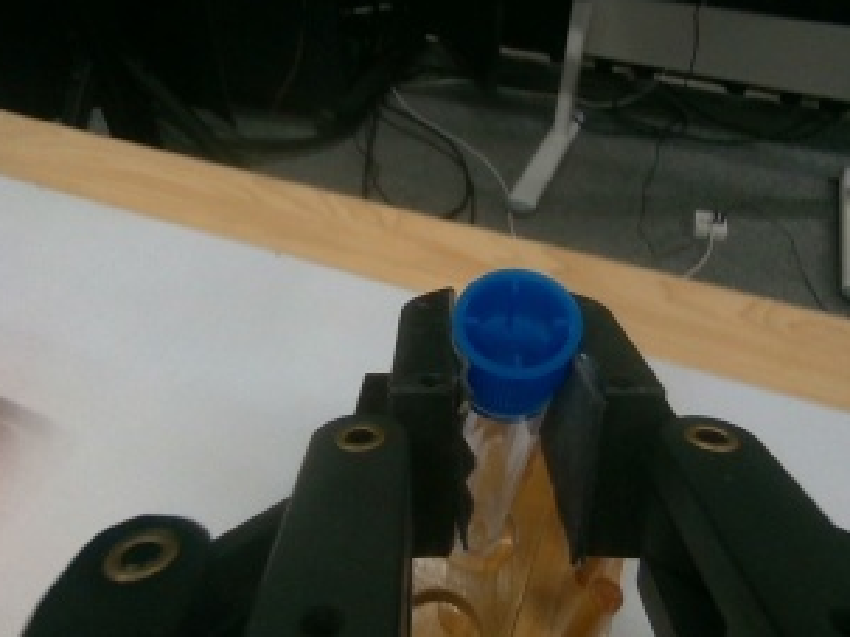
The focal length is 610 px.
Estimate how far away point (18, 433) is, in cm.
29.1
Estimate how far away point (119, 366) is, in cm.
32.2
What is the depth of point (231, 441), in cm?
29.1
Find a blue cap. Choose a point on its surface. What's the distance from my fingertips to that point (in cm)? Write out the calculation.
Where the fingertips would meet: at (487, 346), depth ≈ 11.2 cm
Blue cap: at (517, 315), depth ≈ 8.9 cm
Forward = object depth − fingertip depth = 8.9 − 11.2 = -2.3 cm
Right of the fingertips ≈ 0.3 cm
Down from the fingertips ≈ -0.6 cm
Distance = √(forward² + right² + down²) = √((-2.3)² + 0.3² + (-0.6)²) = 2.4 cm
